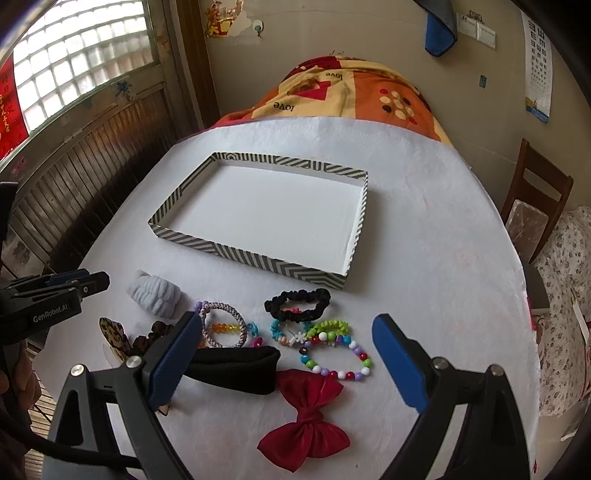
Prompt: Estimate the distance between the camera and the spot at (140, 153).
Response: approx. 546 mm

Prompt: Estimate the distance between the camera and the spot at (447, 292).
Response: approx. 256 mm

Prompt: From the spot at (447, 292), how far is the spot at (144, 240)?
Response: approx. 503 mm

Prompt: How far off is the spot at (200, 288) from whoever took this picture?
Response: approx. 291 mm

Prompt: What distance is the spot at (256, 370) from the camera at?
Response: approx. 189 mm

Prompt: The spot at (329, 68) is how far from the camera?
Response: approx. 542 mm

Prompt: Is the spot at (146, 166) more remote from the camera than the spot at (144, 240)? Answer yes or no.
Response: yes

